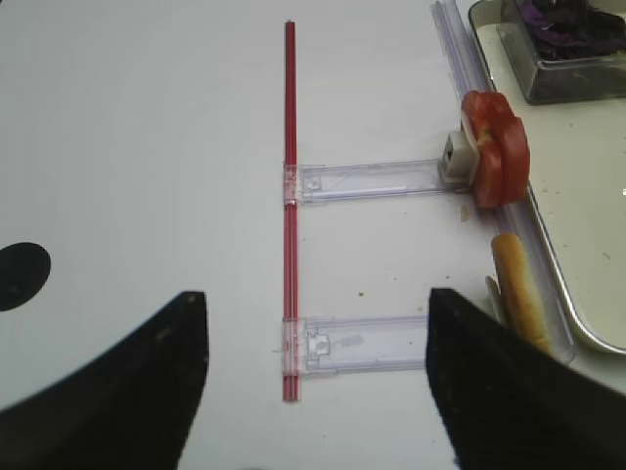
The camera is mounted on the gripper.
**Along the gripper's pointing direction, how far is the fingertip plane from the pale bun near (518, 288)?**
12.0 cm.

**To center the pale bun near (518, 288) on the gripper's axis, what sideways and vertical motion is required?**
10.9 cm to the right; 6.1 cm down.

